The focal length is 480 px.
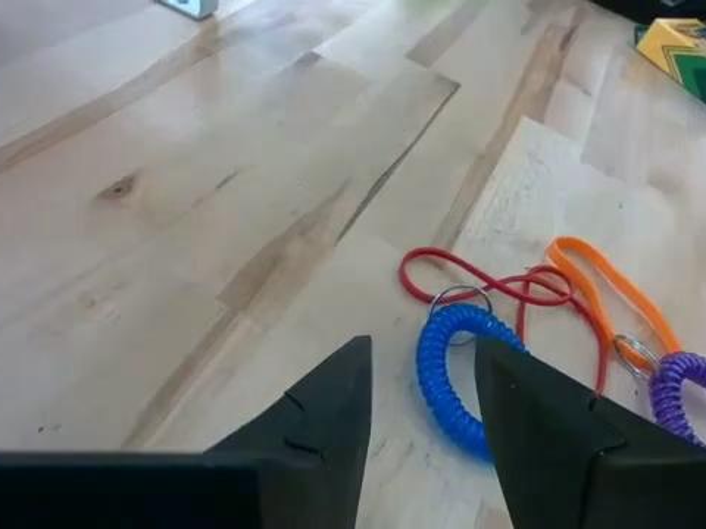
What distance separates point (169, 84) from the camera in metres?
0.242

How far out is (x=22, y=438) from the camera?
0.134 metres

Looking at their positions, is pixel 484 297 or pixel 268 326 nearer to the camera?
pixel 268 326

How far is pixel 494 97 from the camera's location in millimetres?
304

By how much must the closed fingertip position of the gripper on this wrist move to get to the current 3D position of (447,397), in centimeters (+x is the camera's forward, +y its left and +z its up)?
(4.7, -1.4, -2.4)

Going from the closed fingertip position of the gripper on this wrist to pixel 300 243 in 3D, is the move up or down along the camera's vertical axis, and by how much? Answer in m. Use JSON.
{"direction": "up", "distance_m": 0.029}

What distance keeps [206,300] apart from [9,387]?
6.0 centimetres

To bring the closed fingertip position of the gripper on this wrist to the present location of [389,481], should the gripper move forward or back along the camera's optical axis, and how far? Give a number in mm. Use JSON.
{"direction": "forward", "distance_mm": 36}

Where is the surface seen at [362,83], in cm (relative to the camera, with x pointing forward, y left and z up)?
(28.1, -0.6, 10.7)

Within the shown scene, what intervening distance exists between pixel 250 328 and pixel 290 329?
1.4 cm

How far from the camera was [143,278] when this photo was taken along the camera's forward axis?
17.2cm

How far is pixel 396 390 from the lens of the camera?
0.164 m

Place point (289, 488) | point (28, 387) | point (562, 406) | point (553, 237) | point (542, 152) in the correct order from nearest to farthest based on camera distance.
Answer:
1. point (289, 488)
2. point (562, 406)
3. point (28, 387)
4. point (553, 237)
5. point (542, 152)

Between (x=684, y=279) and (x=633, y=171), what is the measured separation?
0.085m

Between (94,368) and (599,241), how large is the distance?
22.7 centimetres

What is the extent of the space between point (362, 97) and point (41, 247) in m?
0.175

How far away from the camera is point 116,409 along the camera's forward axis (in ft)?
0.470

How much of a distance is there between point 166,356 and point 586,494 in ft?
0.432

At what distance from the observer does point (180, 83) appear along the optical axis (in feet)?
0.804

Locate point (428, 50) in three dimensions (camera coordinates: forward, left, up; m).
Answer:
(0.325, -0.052, 0.147)

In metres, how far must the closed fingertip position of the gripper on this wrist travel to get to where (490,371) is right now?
0.018

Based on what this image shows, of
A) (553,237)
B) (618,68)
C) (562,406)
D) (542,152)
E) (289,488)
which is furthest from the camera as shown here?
(618,68)

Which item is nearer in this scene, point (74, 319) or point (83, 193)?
point (74, 319)

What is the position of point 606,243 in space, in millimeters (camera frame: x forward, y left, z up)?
(236, -131, 11)

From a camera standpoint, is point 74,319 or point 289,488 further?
point 74,319

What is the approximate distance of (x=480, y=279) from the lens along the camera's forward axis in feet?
0.667

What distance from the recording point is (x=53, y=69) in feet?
0.759
